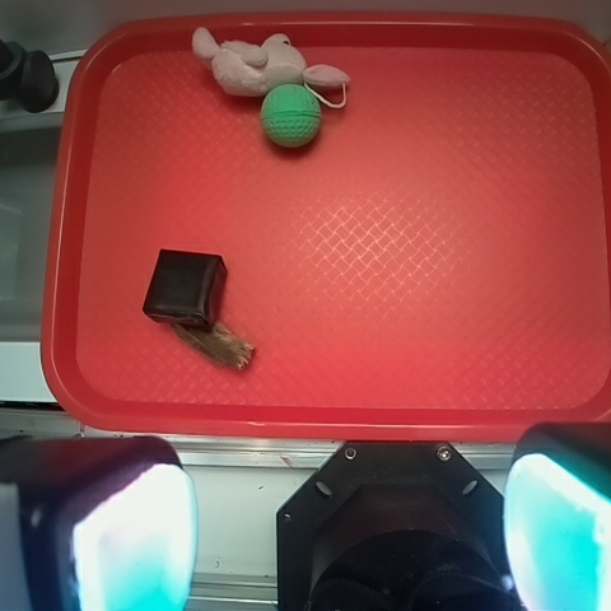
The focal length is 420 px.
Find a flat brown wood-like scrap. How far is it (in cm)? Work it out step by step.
Position in the image: (219, 341)
Edges: (203, 354), (223, 326)
Apparent span = √((223 − 203)² + (354 − 326)²) = 34 px
Real span ≈ 2.4 cm
Depth = focal length × real span / apparent span = 420 × 2.4 / 34 = 29.6 cm
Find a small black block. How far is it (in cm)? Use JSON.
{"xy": [186, 287], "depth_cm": 27.2}
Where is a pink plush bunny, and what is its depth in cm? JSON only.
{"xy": [257, 61], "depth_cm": 29.0}
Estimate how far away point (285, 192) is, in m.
0.31
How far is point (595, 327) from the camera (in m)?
0.29
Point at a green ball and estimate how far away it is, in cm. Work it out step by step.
Position in the image: (292, 115)
Edges: (291, 84), (291, 148)
Apparent span = 148 − 84 = 64 px
Real span ≈ 4.4 cm
Depth = focal length × real span / apparent span = 420 × 4.4 / 64 = 28.9 cm
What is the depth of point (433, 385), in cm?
29.0
